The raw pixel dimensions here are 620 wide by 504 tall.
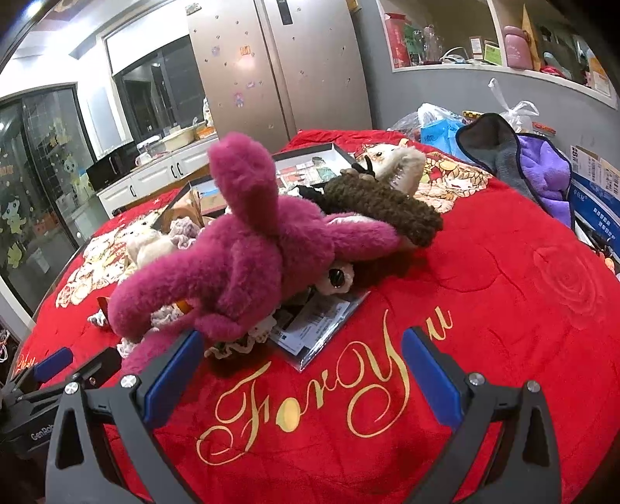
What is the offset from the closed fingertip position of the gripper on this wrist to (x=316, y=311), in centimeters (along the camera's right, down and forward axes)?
(0.8, 0.2, 4.2)

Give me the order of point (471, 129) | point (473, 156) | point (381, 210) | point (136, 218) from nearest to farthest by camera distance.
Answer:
point (381, 210), point (471, 129), point (473, 156), point (136, 218)

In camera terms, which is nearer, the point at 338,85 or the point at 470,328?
the point at 470,328

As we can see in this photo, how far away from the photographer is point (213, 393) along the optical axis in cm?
13.5

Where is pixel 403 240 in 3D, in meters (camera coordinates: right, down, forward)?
(0.077, -0.014, 0.172)

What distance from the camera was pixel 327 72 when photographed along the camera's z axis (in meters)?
1.007

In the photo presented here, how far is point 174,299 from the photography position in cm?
10.8

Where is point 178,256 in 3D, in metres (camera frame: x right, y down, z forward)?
(-0.064, -0.001, 0.110)

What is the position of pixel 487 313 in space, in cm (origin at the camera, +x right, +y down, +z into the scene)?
(13.6, 4.0, 13.4)

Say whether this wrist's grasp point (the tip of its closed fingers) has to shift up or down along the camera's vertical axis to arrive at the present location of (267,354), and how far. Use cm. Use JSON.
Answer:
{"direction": "down", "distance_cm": 2.9}

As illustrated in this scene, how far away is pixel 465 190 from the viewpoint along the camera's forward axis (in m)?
0.268

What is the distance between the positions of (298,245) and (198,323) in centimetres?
6.9

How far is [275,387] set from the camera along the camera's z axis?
0.133 m

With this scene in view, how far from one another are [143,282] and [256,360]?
9.1cm

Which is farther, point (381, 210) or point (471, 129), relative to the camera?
point (471, 129)

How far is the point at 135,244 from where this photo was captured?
19.3 cm

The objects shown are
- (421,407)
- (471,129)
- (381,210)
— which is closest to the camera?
(421,407)

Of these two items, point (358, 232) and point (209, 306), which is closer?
point (209, 306)

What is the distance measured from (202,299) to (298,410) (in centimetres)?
8.4

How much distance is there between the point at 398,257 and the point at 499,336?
0.371ft

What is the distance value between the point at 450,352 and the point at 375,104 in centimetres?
146.4

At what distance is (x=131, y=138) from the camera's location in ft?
5.365

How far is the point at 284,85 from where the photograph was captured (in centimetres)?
103.5

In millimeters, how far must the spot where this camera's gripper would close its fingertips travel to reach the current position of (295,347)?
34

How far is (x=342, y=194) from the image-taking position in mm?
199

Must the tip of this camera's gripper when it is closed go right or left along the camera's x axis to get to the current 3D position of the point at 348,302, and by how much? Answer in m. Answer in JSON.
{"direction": "right", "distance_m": 0.032}

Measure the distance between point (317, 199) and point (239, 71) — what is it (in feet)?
4.120
